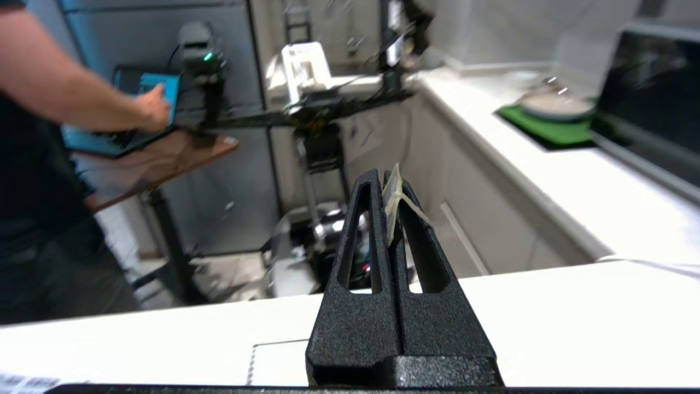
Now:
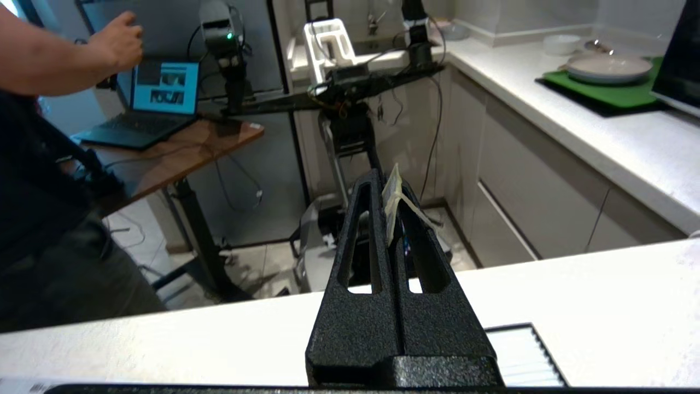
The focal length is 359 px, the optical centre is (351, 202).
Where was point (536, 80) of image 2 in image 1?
[493, 112]
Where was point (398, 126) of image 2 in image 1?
[368, 147]
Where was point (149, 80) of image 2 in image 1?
[128, 89]
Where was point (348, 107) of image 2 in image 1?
[320, 127]
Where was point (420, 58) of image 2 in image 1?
[392, 85]
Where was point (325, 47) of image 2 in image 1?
[304, 68]
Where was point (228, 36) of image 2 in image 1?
[206, 58]
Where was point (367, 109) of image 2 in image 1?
[339, 130]
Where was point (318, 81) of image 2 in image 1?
[293, 101]
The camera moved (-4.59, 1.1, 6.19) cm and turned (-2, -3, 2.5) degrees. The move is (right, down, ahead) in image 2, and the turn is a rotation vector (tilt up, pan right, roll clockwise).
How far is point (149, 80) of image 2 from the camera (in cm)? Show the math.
In image 1: (128, 89)
Lens distortion: small
Without the rotation = (128, 89) rotated by (2, 3, -2.5) degrees = (146, 88)
Shift in y = 88 - 80 = 8 px, too small to triangulate
Depth by eye ≈ 125.2 cm
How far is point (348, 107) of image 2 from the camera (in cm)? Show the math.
In image 1: (320, 127)
Lens distortion: small
Without the rotation = (320, 127) rotated by (2, 3, -2.5) degrees = (335, 115)
Shift in x = 335 - 348 = -13 px
Pixels from centre = 335 - 351 = -16 px
Depth = (focal length × move right - pixels from centre × move ahead) / shift = (359 × (-4.59) - (-16) × 6.19) / (-13) = (-1647.81 - (-99.04)) / (-13) = -1548.77 / (-13) = 119.1 cm
